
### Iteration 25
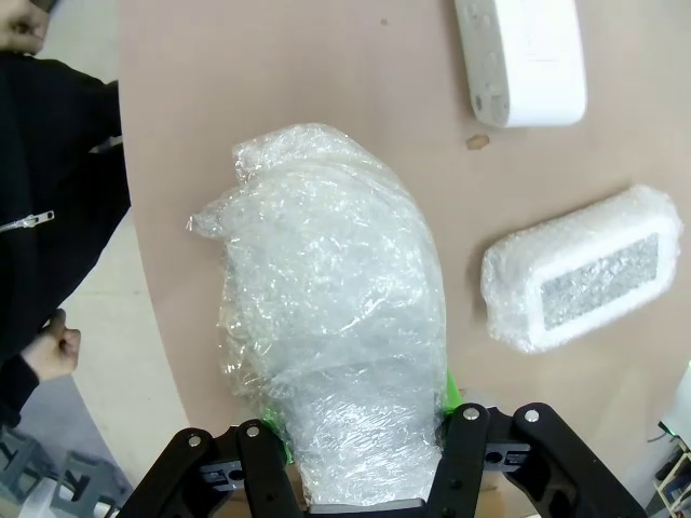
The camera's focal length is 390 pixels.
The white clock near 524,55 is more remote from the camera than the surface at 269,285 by 5.8 cm.
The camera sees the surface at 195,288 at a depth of 27.9 cm.
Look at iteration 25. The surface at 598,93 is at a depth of 22.4 cm.

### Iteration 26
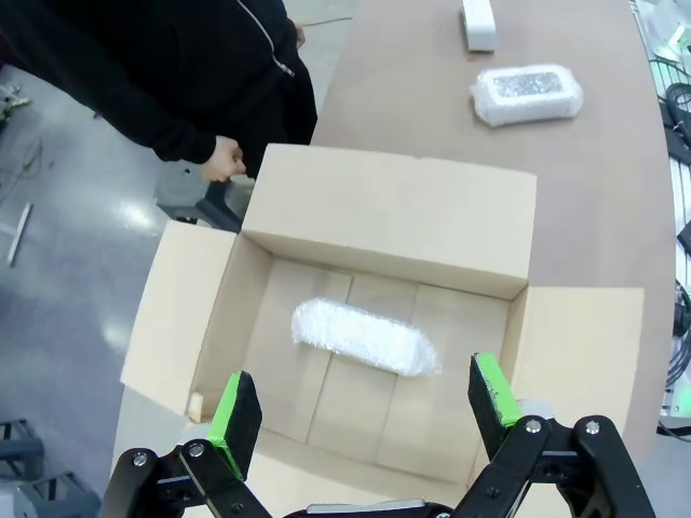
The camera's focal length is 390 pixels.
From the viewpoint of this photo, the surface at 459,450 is 43.9 cm away.
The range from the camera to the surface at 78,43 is 38.9 cm.
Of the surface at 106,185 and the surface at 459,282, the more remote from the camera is the surface at 106,185.
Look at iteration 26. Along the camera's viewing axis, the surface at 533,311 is 37.1 cm out.
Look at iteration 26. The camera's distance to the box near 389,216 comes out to 43.1 cm.
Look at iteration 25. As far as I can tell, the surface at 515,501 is 42.2 cm from the camera.
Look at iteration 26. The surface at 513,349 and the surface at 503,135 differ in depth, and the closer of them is the surface at 513,349.
